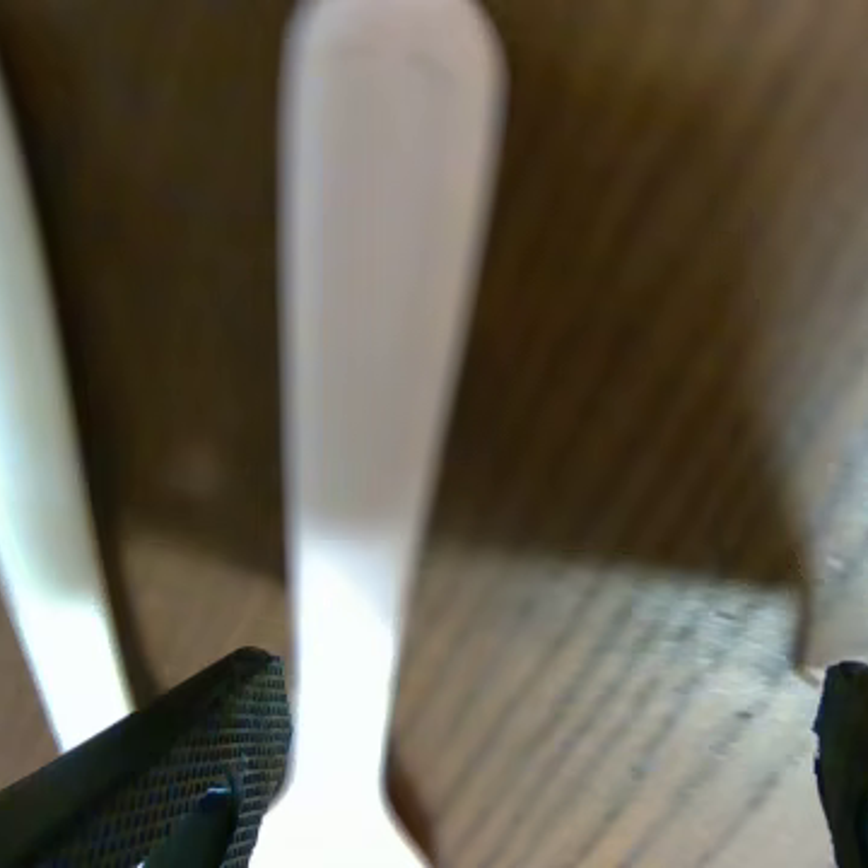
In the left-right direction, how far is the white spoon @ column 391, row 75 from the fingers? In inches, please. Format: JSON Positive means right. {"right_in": -0.7}
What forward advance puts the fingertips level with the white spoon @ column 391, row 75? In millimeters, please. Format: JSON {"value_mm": 23}
